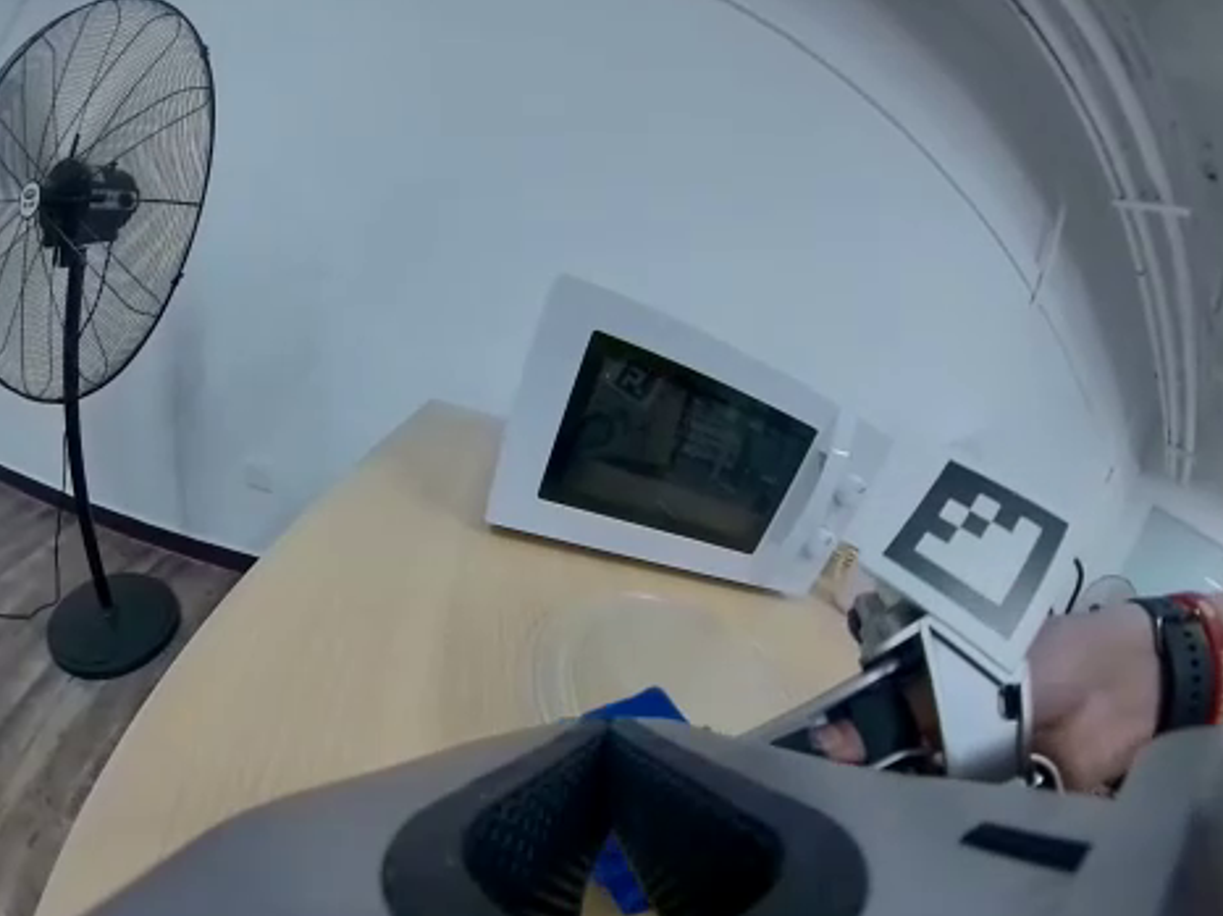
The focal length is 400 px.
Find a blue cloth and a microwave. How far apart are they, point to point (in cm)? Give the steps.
Blue cloth: pixel (644, 704), depth: about 18.1 cm
Microwave: pixel (649, 442), depth: about 38.4 cm
Offset across the image: about 16.7 cm
Depth offset = 38.4 - 18.1 = 20.3 cm
Distance = sqrt(offset across the image^2 + depth offset^2) = sqrt(16.7^2 + 20.3^2) = 26.3 cm
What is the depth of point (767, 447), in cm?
40.8
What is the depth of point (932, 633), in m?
0.10
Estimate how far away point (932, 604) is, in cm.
10.4
